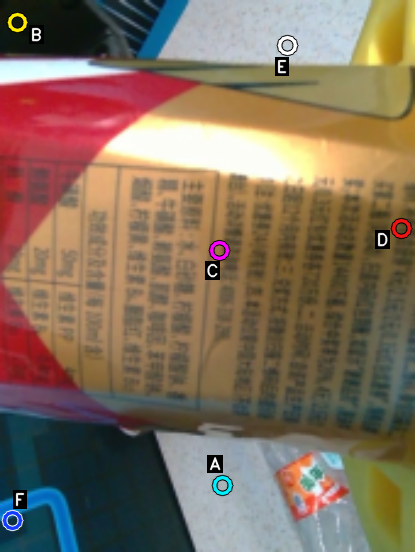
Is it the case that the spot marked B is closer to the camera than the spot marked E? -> yes
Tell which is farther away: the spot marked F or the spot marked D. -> the spot marked F
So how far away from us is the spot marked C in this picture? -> 4.7cm
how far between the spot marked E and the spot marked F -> 59.4cm
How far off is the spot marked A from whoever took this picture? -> 45.8cm
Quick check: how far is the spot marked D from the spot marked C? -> 2.1cm
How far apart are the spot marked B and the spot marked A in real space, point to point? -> 48.3cm
